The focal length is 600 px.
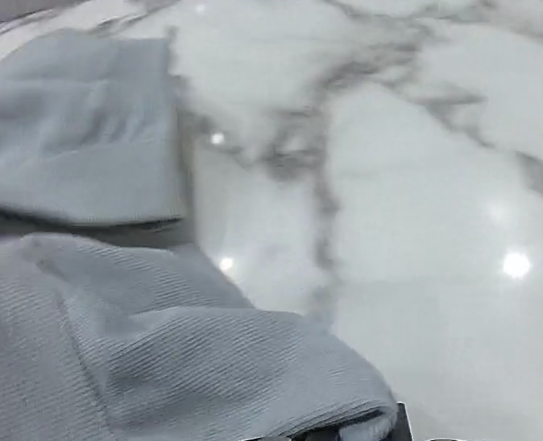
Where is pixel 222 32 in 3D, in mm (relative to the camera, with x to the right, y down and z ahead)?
(-34, -120, 375)

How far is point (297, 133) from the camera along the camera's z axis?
295mm

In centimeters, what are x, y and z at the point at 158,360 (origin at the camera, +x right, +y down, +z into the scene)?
(-2.9, 3.5, 14.9)

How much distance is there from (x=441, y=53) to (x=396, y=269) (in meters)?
0.167

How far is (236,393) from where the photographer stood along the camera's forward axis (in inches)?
5.68

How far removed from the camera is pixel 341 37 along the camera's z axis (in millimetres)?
357

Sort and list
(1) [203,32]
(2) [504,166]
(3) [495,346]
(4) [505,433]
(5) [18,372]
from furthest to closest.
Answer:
(1) [203,32], (2) [504,166], (3) [495,346], (4) [505,433], (5) [18,372]

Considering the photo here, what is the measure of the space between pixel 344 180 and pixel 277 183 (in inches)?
1.18

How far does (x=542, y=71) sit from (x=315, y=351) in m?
0.261

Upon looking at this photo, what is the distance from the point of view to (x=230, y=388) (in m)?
0.145

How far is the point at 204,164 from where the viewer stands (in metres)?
0.286

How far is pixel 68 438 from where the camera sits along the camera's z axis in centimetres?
13.8

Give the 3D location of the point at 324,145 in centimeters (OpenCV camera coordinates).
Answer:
(2.5, -3.6, 28.7)

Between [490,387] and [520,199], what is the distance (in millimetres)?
97

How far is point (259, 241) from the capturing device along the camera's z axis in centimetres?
24.9

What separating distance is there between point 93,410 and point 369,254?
132 mm

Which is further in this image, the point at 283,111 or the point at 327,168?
the point at 283,111

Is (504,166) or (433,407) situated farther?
(504,166)

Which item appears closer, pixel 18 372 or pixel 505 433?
pixel 18 372

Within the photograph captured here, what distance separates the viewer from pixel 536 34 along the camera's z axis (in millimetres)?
353

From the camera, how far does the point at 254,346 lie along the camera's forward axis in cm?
14.8

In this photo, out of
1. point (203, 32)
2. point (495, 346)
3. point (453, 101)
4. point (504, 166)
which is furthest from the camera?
point (203, 32)

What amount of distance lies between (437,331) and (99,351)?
0.121 meters
